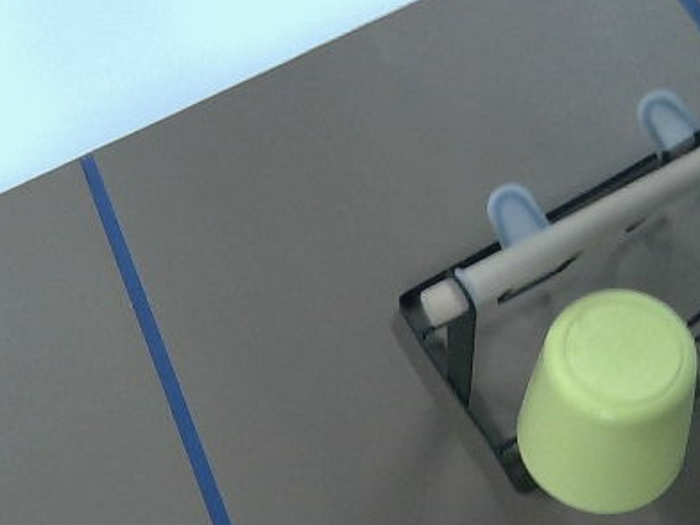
Work out how far the surface at [376, 359] is from the surface at [623, 262]. (Unit: inches) Answer: 6.2 inches
Who's closer to the camera, the surface at [264, 153] or the surface at [543, 357]? Answer: The surface at [543, 357]
Give the 3D distance separating the surface at [264, 153] and the surface at [43, 190]. (Unit: inches) Answer: 5.9 inches
Which one's further back, the surface at [357, 507] or the surface at [430, 101]? Answer: The surface at [430, 101]
